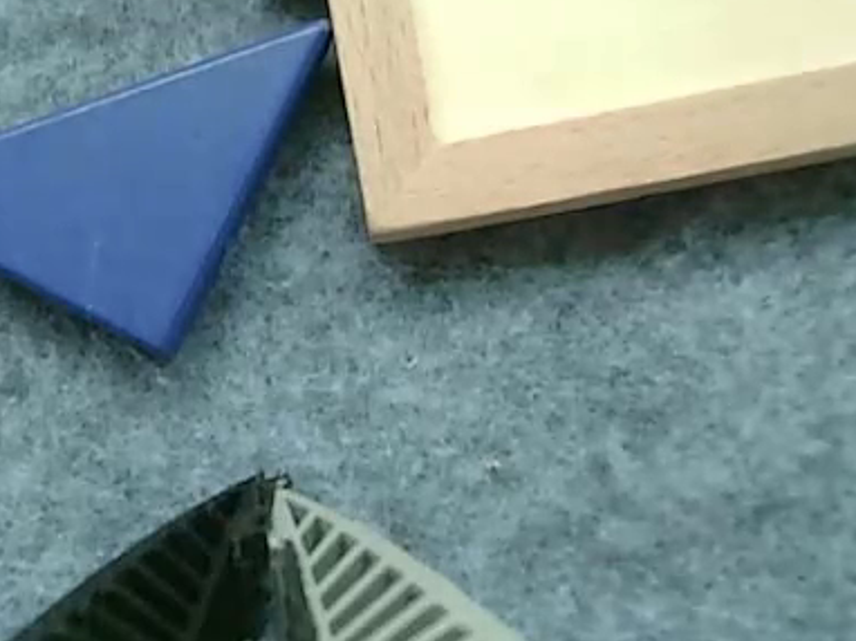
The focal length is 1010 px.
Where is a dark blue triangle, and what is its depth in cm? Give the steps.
Pixel: (108, 202)
Endpoints: (89, 103), (175, 349)
Size in pixels = √((175 − 89)² + (349 − 103)²) = 261 px
Physical size ≈ 3.3 cm
Distance = focal length × physical size / size in pixels = 1010 × 3.3 / 261 = 12.8 cm
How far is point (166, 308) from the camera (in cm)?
12.7
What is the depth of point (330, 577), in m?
0.106
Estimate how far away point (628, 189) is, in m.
0.123
